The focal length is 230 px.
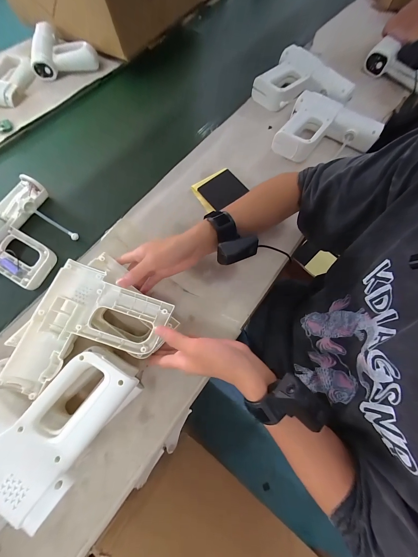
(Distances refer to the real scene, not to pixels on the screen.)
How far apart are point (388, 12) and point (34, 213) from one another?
1.25m

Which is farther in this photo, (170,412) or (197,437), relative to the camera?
(197,437)

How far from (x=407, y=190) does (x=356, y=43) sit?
2.805ft

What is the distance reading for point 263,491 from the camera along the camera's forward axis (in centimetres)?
92.0

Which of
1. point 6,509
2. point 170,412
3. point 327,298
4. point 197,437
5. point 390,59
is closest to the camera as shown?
point 6,509

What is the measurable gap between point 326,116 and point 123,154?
68.7cm

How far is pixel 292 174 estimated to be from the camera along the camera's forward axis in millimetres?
404

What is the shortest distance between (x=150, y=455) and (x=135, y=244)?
1.196ft

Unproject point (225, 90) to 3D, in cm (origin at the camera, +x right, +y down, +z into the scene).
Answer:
(7.5, -83.6, 100.6)

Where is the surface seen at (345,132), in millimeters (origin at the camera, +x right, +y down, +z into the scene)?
(330, -354, 547)

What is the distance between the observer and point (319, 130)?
1.751 ft

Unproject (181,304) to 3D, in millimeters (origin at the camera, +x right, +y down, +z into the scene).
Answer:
(-52, 50, 435)

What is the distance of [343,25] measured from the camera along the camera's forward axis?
0.72 m

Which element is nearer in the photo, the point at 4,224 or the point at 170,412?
the point at 170,412

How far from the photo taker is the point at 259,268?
0.44m

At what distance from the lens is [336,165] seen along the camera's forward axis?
35.2 centimetres

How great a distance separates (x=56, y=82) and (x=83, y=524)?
103.1 centimetres

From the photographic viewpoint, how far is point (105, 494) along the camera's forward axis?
33.7 centimetres

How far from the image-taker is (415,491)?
20.3cm

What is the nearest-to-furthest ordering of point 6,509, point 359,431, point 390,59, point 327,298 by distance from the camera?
point 6,509, point 359,431, point 327,298, point 390,59

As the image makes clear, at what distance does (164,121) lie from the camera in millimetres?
914

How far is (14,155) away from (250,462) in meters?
1.39
